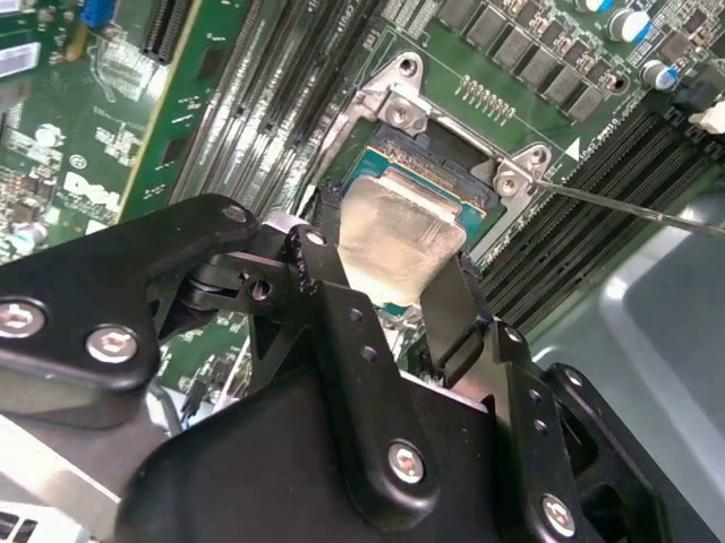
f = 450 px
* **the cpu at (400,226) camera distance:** 5.6 inches
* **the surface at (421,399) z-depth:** 3.3 inches
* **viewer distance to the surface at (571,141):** 6.1 inches
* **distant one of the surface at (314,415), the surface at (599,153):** The surface at (599,153)
